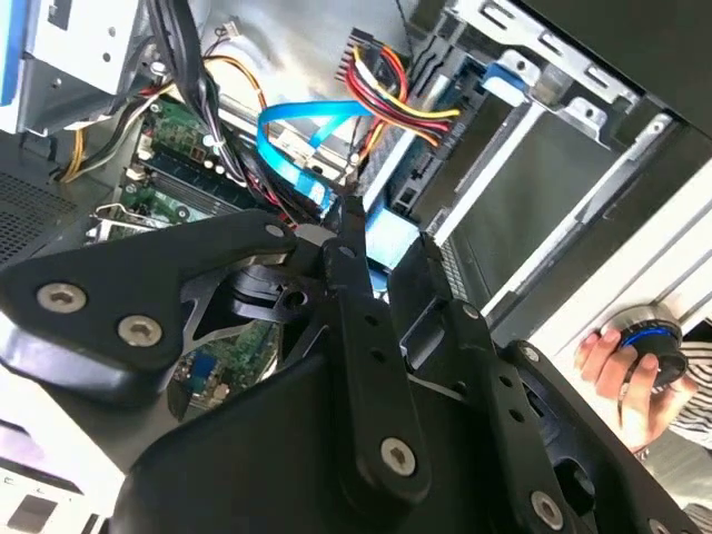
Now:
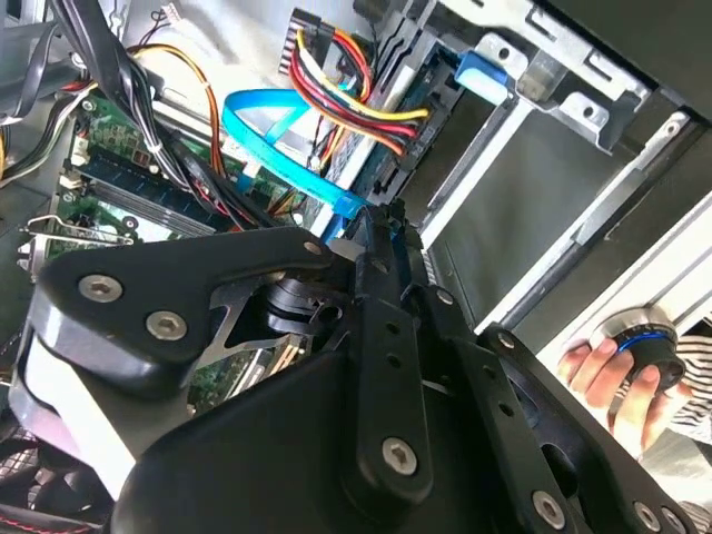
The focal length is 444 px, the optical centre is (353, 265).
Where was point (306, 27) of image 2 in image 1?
[362, 43]
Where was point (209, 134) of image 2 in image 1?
[255, 134]
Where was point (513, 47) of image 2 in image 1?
[528, 60]
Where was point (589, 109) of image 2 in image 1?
[590, 111]
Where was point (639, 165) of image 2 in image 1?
[631, 156]
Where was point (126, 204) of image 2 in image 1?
[181, 195]
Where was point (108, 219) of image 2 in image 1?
[162, 209]
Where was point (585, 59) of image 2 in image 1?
[586, 70]
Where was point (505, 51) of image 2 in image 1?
[522, 64]
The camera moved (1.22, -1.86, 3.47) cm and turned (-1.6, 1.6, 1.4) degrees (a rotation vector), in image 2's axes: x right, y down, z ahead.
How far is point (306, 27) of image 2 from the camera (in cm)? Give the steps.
Match in image 1: (362, 43)
Lens distortion: small
Without the rotation = (362, 43) rotated by (1.6, -1.6, -1.4) degrees = (344, 27)
Disparity in x = 344 − 306 = 38 px
Pixels from centre = 344 − 353 = -9 px
Depth = (focal length × move right − pixels from centre × move ahead) ÷ disparity = (444 × 1.22 − (-9) × 3.47) ÷ 38 = (541.68 − (-31.23)) ÷ 38 = 572.91 ÷ 38 = 15.1 cm
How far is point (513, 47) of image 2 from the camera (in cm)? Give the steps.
Match in image 1: (528, 60)
Lens distortion: small
Without the rotation = (528, 60) rotated by (1.6, -1.6, -1.4) degrees = (511, 43)
Disparity in y = 43 − 47 = -4 px, too small to triangulate
Depth ≈ 13.2 cm
